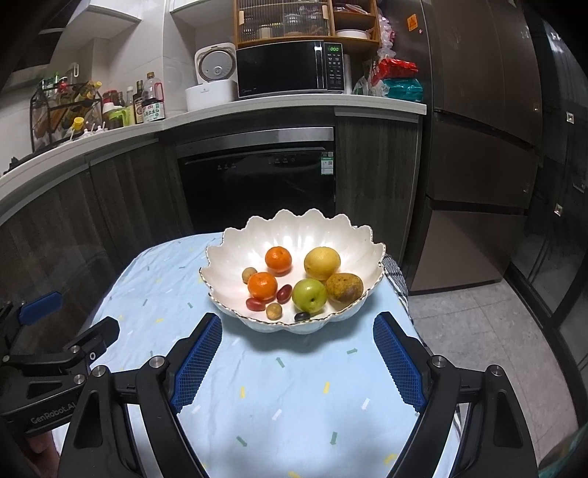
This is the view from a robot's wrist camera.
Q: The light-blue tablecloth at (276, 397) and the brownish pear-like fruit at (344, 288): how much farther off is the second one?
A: 70 millimeters
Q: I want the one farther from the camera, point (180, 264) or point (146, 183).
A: point (146, 183)
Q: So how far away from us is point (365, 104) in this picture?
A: 606 millimeters
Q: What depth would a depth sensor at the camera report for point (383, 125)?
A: 667 millimeters
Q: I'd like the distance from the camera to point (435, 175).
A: 675 millimeters
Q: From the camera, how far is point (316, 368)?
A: 247 millimeters
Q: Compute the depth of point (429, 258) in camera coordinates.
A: 841 millimeters
